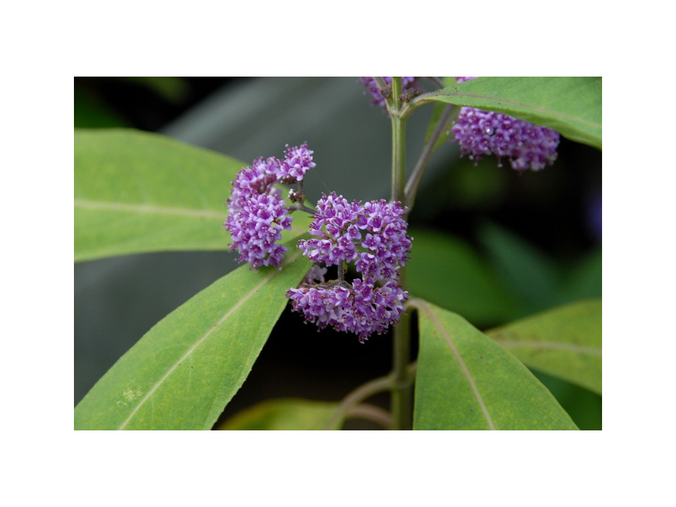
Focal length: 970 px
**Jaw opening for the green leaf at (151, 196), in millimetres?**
34 mm

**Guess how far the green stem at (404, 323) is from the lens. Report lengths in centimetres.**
24.5 cm

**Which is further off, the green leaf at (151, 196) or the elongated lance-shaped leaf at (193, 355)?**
the green leaf

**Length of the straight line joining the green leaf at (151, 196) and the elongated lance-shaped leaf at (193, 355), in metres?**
0.081 m

